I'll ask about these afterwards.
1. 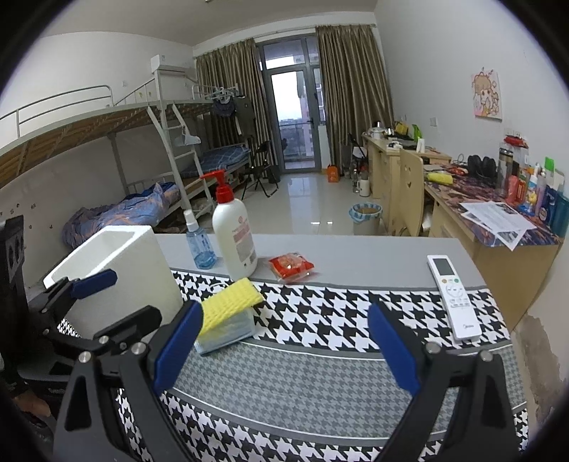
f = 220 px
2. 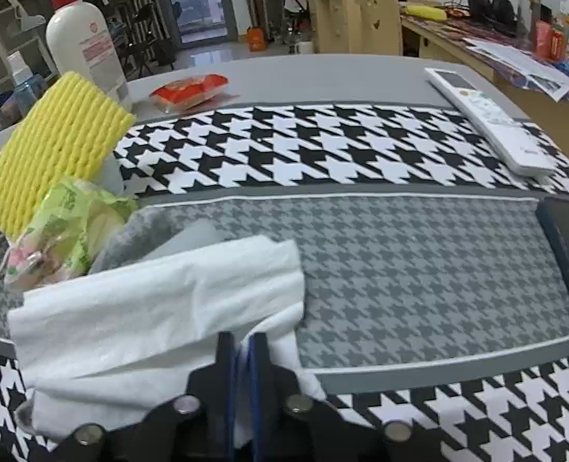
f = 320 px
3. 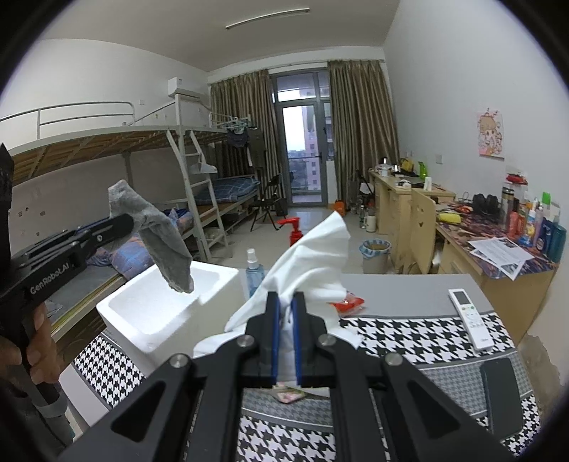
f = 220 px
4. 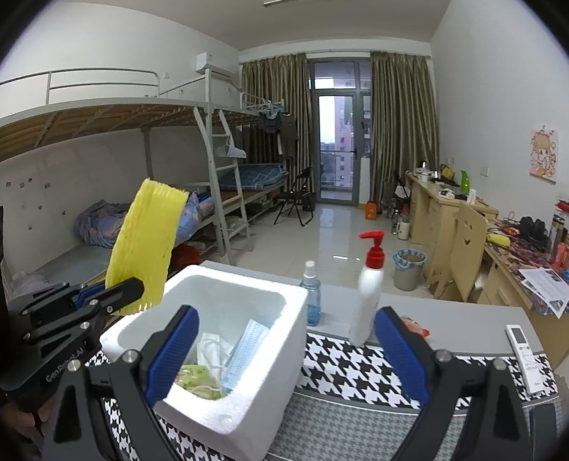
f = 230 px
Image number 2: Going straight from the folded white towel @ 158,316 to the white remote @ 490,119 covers 28.1 cm.
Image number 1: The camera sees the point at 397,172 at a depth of 142.2 cm.
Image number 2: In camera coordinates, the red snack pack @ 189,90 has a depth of 26.7 cm.
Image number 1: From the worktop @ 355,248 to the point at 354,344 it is 21.8 cm.
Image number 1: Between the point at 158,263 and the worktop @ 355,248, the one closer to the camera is the point at 158,263.
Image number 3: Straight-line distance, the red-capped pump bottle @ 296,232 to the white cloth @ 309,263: 25.0 cm.
